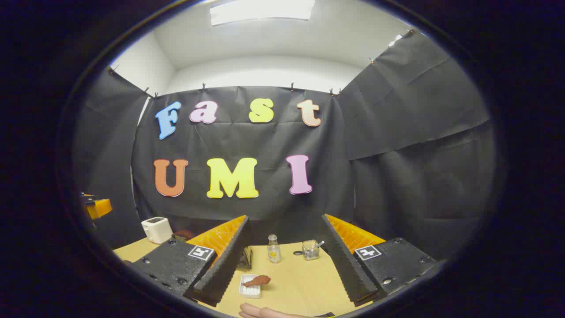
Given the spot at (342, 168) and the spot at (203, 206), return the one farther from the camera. It's the spot at (342, 168).
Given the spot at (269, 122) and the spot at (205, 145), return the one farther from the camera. It's the spot at (269, 122).
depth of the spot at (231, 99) That's 1.031 metres.
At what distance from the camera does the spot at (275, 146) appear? Looks like 1.014 metres.
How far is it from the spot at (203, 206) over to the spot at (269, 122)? They're about 0.854 metres apart.
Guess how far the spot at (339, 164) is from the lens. That's 1.018 metres.
